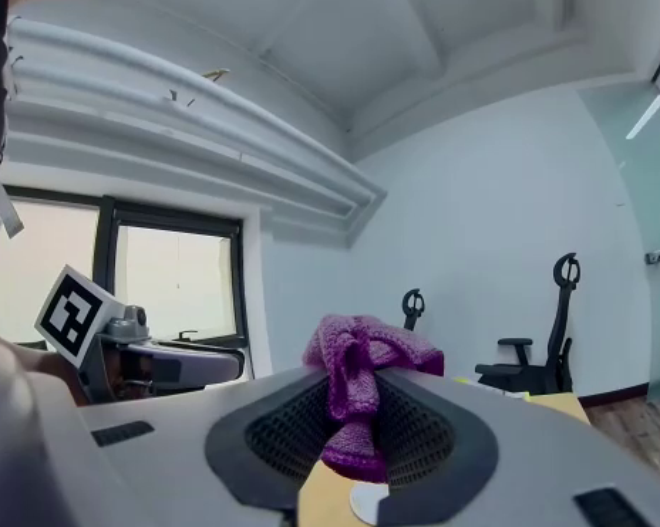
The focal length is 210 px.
Which of the two, the cloth near x=360, y=398 or the spot at pixel x=303, y=137, is further from the camera?
Answer:
the spot at pixel x=303, y=137
Which of the two, the spot at pixel x=278, y=313 or the spot at pixel x=344, y=262, is further from the camera?
Answer:
the spot at pixel x=344, y=262
Which of the two, the spot at pixel x=231, y=316 or the spot at pixel x=353, y=159, is further from the camera?
Answer:
the spot at pixel x=353, y=159
Which of the two, the spot at pixel x=302, y=328 or the spot at pixel x=167, y=199, is further from the camera?
Answer:
the spot at pixel x=302, y=328
I need the actual distance from the cloth near x=360, y=398 to the spot at pixel x=167, y=199, not the on-screen one. I need it in m.
Answer:
approximately 1.53 metres
Estimate, in the real 3D scene, the distance from the spot at pixel x=353, y=159 to the spot at pixel x=231, y=316. I need it in m.
Answer:
approximately 1.99 metres
